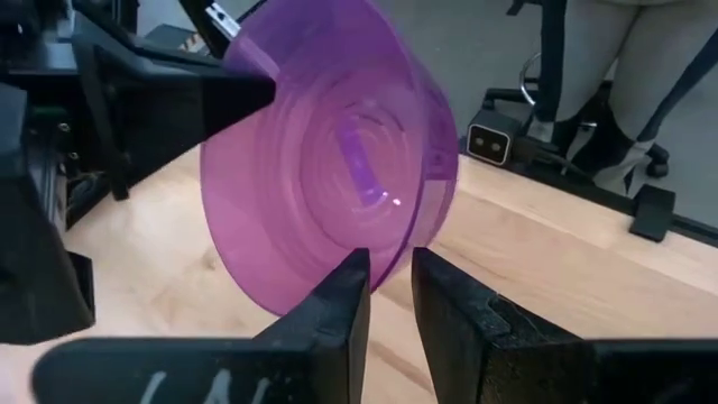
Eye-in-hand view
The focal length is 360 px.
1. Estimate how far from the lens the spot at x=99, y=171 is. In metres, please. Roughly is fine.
0.13m.
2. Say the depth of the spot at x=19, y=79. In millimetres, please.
100mm.
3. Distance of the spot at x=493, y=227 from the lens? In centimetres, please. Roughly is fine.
36cm.
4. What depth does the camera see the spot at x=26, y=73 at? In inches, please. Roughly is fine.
4in.
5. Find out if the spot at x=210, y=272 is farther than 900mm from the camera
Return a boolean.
False
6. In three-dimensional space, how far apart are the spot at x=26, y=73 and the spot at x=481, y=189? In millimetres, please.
358mm.
